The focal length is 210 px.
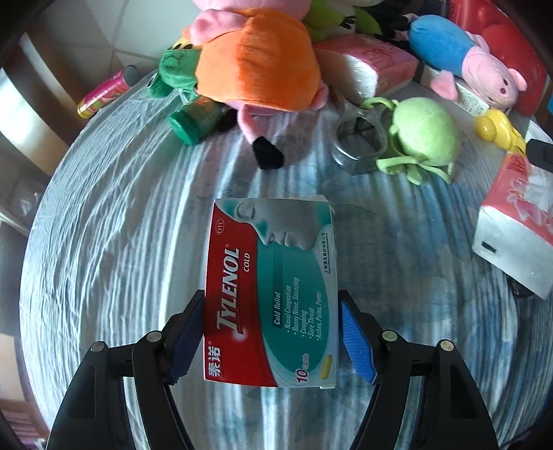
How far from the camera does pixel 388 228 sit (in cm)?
13.0

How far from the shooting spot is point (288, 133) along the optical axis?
6.82 inches

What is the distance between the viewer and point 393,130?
0.134 meters

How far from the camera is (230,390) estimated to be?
0.108 meters

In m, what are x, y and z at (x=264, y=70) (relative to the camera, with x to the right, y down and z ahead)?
(-0.006, -0.124, 0.123)

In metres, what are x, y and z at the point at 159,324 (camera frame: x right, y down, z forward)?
(-0.082, 0.064, 0.130)

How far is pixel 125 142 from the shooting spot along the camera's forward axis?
228 millimetres

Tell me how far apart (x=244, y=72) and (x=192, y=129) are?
73 mm

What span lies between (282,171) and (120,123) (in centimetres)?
32.4

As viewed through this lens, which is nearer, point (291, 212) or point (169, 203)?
point (291, 212)

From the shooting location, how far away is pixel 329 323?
95mm

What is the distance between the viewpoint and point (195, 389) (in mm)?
110

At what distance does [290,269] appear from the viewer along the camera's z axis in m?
0.106

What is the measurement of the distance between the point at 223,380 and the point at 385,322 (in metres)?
0.097

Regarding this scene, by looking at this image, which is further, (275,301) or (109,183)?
(109,183)

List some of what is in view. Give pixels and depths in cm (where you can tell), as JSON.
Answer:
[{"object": "green-capped bottle", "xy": [195, 119], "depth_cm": 16.3}, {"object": "orange-dressed pig plush", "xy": [259, 59], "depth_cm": 11.7}, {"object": "pink sealed tissue pack", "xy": [366, 65], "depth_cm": 13.1}, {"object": "counter", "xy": [114, 242], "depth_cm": 16.3}, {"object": "metal ring clip", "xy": [359, 149]}, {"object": "Tylenol Cold box", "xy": [271, 294], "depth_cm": 10.1}]

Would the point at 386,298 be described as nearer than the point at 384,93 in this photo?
Yes

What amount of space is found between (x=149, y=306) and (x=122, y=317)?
0.035 meters
